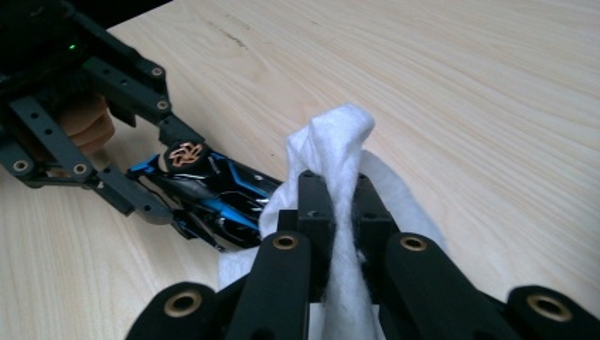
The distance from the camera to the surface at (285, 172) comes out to 22.1 cm.
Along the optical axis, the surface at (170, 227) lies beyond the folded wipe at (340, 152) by 11.5 cm.
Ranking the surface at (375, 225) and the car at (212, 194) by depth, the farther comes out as the car at (212, 194).
